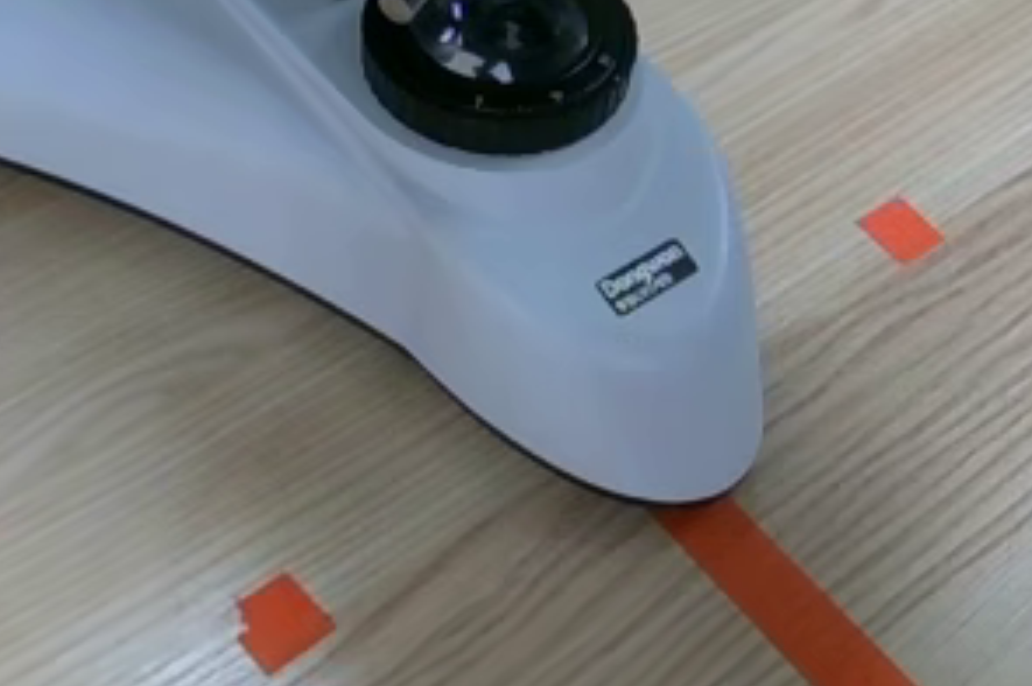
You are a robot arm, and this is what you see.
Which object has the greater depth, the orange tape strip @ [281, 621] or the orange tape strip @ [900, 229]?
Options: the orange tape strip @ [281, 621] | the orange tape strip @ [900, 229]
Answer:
the orange tape strip @ [900, 229]
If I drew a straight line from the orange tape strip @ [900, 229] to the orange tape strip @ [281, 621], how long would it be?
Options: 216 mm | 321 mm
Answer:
216 mm
